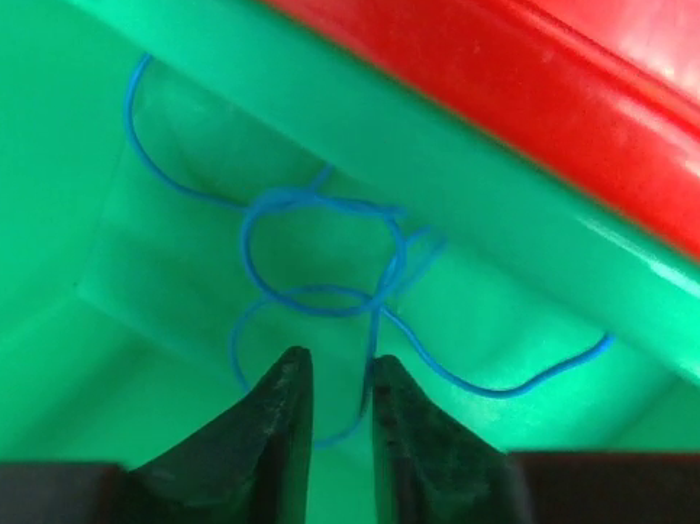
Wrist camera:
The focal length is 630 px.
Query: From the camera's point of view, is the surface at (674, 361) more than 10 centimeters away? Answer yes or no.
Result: no
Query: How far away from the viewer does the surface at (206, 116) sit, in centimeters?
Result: 14.5 centimeters
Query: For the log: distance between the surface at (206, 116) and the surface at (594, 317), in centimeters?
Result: 10.7 centimeters
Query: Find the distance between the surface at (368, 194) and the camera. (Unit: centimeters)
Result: 14.4 centimeters
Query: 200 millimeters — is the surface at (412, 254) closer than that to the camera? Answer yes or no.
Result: yes
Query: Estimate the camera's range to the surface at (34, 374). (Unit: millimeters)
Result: 149 millimeters
